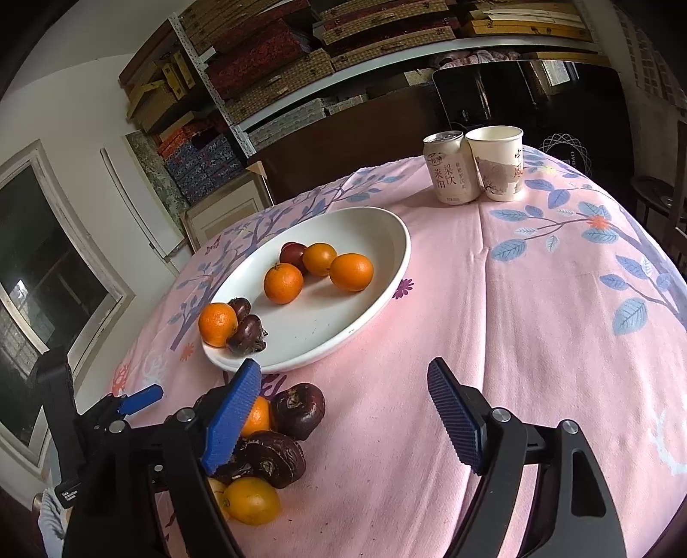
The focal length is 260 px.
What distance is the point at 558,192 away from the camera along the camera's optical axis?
224mm

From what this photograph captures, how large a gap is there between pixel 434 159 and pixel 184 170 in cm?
157.3

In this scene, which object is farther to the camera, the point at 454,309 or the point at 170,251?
the point at 170,251

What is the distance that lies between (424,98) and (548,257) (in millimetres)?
972

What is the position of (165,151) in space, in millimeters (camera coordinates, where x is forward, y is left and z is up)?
(1185, 1116, 875)

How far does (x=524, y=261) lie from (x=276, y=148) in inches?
46.79

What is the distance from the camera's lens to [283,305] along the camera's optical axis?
294mm

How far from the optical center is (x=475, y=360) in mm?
161

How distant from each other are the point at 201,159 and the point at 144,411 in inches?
56.40

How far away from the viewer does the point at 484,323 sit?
17.7 centimetres

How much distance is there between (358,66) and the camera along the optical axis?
2.562ft

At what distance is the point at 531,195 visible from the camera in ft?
0.814

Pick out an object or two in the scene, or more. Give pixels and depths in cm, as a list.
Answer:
- small orange (257,417): 17.2 cm
- can (451,170): 27.8 cm

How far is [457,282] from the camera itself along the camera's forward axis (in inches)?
8.63

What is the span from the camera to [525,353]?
0.144m

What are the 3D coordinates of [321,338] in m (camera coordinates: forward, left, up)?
(0.229, 0.021, -0.040)

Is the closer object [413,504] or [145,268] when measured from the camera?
[413,504]

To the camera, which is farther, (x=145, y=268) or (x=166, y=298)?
(x=145, y=268)
